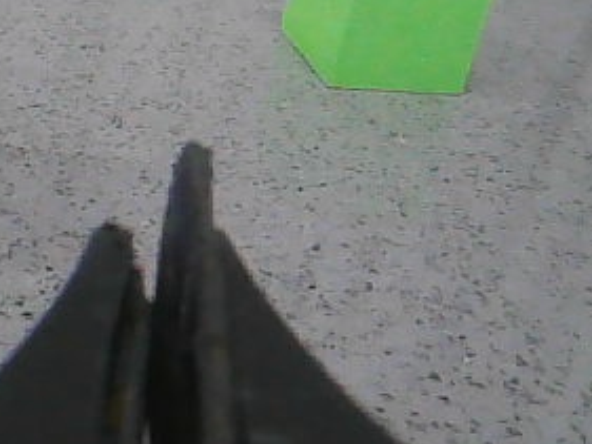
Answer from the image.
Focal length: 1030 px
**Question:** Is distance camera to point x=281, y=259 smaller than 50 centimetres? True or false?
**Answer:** true

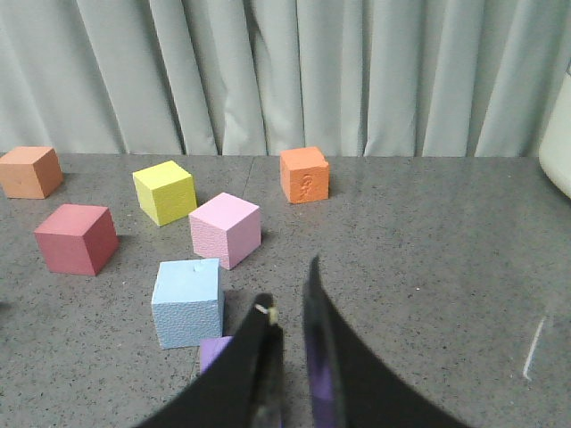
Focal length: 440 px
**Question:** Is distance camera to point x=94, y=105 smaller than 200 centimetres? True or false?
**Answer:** true

